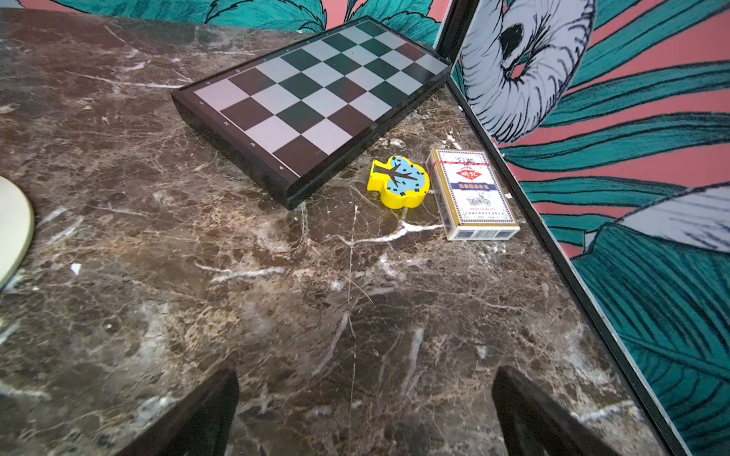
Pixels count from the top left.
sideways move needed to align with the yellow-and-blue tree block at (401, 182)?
Roughly 3.4 cm to the right for the yellow-and-blue tree block at (401, 182).
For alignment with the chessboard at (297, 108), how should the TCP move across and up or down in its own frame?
To center the chessboard at (297, 108) on the tool axis, the gripper moves 6.1 cm to the left and 8.0 cm up.
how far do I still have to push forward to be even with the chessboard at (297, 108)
About 19.5 cm along the axis.
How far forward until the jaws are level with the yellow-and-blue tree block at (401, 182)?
Around 16.3 cm to go.
